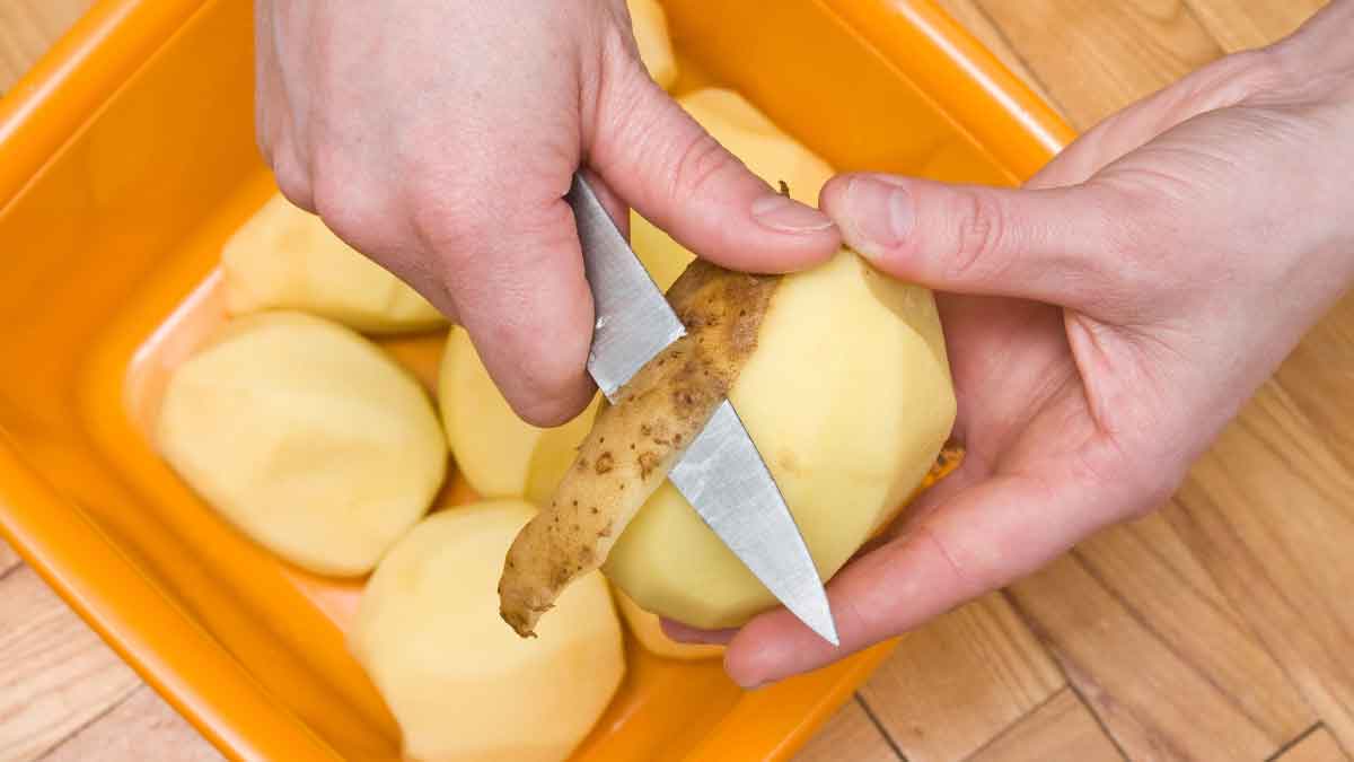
* **the potato peel at (636, 439) camera range:** 37.0 centimetres
* **the surface at (1231, 454) or the surface at (1293, 203) nearer camera:** The surface at (1293, 203)
* **sensor-to-paring knife at (723, 438) distance:** 37.7 centimetres
* **point-to-point distance the surface at (562, 360)–the potato peel at (636, 439):** 3.0 centimetres
* **the paring knife at (723, 438) ↔ the surface at (1231, 454) distance:** 23.0 centimetres
